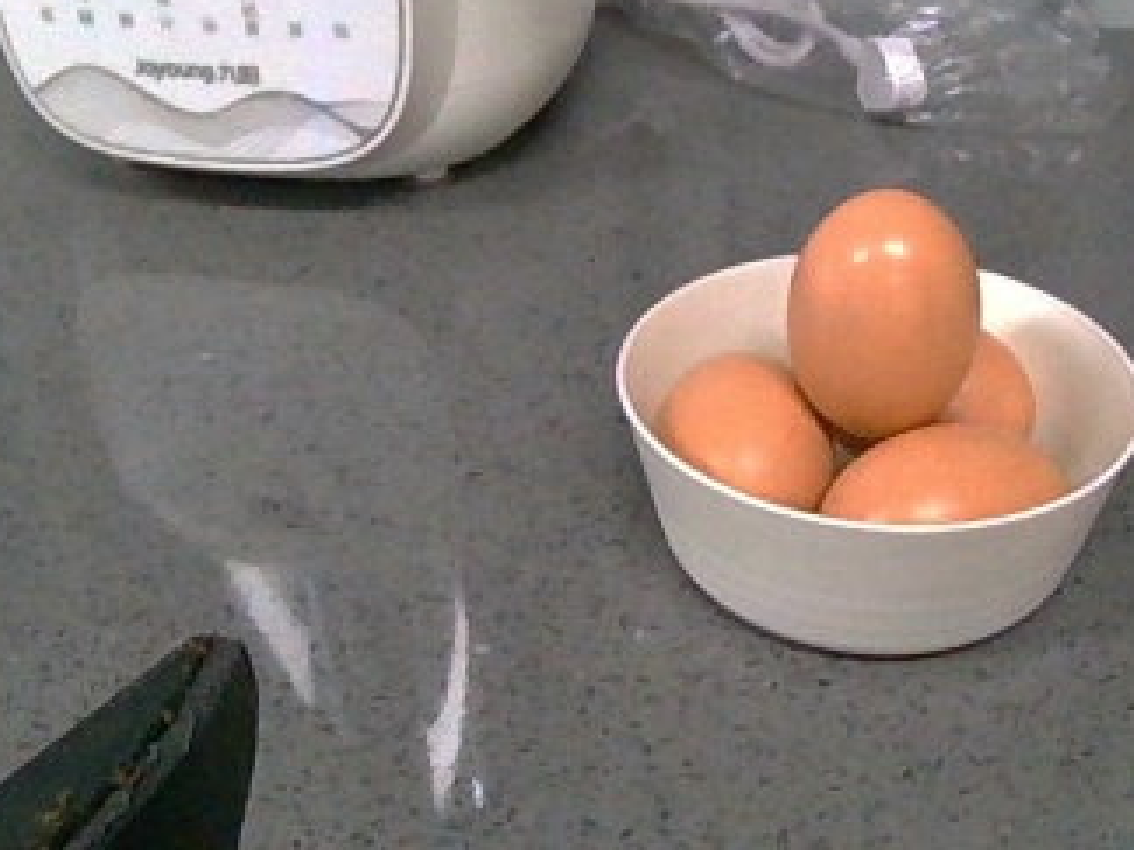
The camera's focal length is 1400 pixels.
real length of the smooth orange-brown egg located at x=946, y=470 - 4.7 cm
